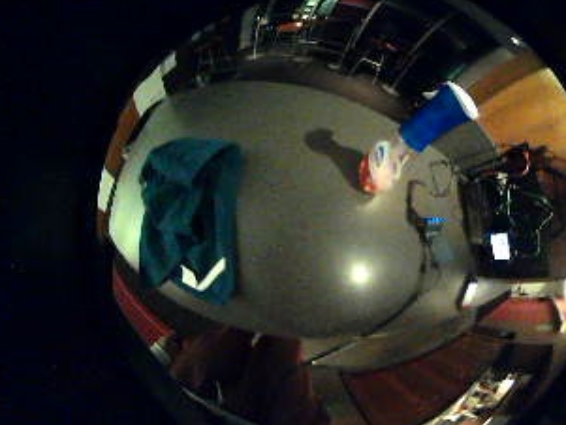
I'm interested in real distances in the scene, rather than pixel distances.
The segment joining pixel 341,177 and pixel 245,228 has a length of 222 mm.
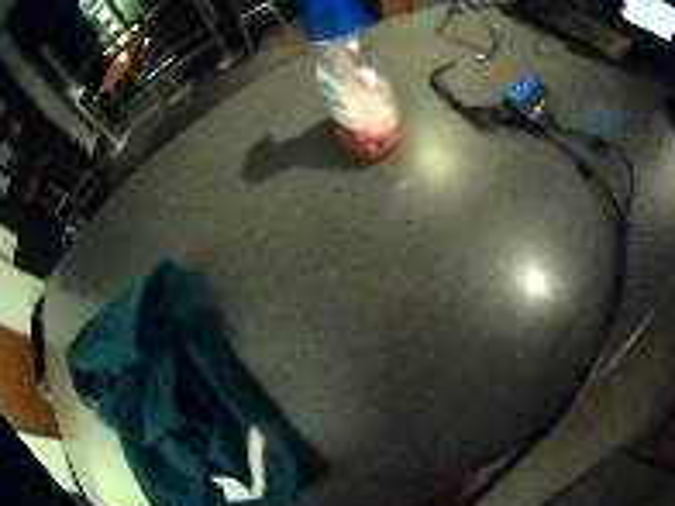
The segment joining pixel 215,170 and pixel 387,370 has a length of 354 mm.
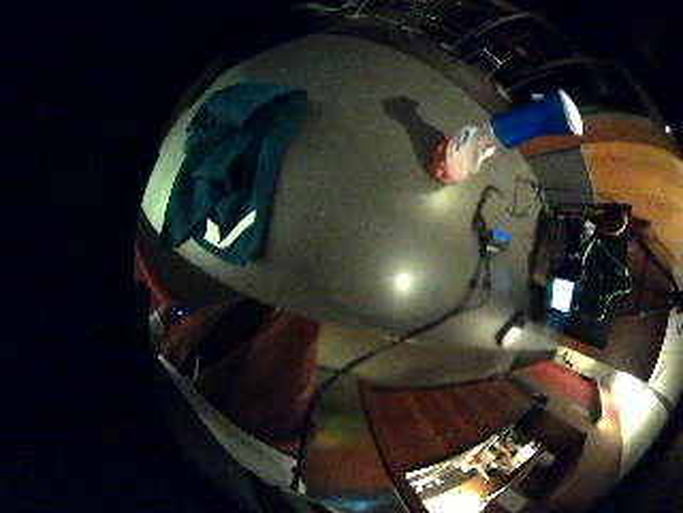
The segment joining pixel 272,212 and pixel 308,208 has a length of 63 mm.
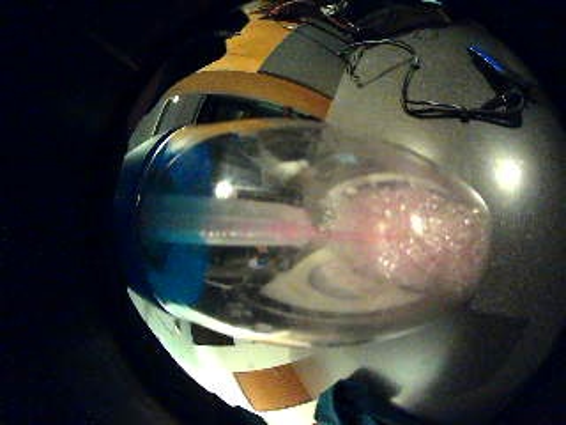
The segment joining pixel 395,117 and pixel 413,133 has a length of 42 mm.
